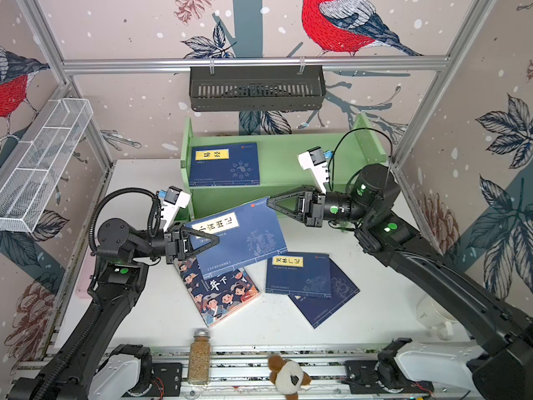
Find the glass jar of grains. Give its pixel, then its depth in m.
(200, 354), 0.740 m
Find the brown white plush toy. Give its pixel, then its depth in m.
(284, 373), 0.732 m
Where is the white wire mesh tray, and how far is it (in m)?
(37, 179), 0.763 m
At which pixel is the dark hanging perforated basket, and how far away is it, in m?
(228, 88), 1.077 m
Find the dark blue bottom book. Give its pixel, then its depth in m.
(316, 309), 0.845 m
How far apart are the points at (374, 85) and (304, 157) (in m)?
0.635
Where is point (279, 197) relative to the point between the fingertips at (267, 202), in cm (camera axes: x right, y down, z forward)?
2.3, -1.0, -1.1
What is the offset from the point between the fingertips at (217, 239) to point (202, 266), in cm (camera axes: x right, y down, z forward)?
-3.3, 5.4, -0.4
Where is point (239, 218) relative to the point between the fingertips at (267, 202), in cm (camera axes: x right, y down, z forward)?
-5.6, 3.3, 0.8
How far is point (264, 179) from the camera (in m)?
0.801
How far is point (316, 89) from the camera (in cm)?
94.1
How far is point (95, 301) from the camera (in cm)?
52.8
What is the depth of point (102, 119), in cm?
110.7
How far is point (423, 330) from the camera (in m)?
0.818
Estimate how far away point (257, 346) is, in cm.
81.0
